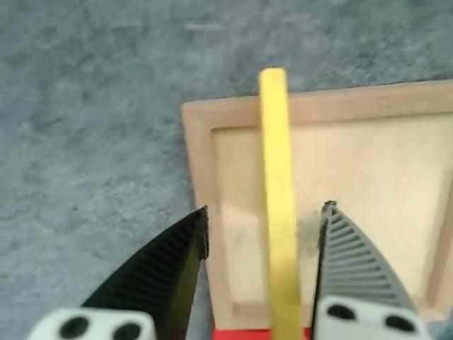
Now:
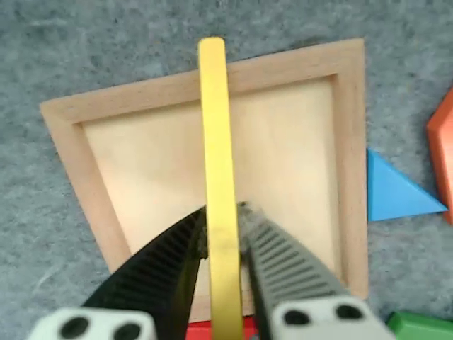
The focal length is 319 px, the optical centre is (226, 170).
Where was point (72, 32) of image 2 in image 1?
[223, 39]
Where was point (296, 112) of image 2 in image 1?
[424, 139]
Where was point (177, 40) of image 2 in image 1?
[325, 57]
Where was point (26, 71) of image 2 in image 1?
[167, 71]
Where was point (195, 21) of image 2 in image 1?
[346, 41]
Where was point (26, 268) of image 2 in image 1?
[115, 262]
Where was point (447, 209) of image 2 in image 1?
out of view
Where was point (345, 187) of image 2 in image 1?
out of view
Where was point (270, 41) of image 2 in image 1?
[415, 69]
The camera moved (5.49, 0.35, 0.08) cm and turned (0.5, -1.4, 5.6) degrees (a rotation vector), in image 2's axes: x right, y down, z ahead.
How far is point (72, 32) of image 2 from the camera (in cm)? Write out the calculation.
Match in image 1: (223, 39)
Lens distortion: small
Corrected for the turn = (223, 39) rotated by (-0.5, 1.4, -5.6) degrees = (218, 43)
Disparity in x = 218 - 72 = 146 px
Pixels from centre = 218 - 226 = -8 px
Depth = (focal length * move right - pixels from centre * move ahead) / disparity = (319 * 5.49 - (-8) * 0.08) / 146 = (1751.31 - (-0.64)) / 146 = 1751.95 / 146 = 12.0 cm
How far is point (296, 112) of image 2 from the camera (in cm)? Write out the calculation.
Match in image 1: (424, 139)
Lens distortion: small
Corrected for the turn = (424, 139) rotated by (-0.5, 1.4, -5.6) degrees = (431, 122)
Disparity in x = 431 - 296 = 135 px
Pixels from centre = 431 - 226 = 205 px
Depth = (focal length * move right - pixels from centre * move ahead) / disparity = (319 * 5.49 - 205 * 0.08) / 135 = (1751.31 - 16.4) / 135 = 1734.91 / 135 = 12.9 cm
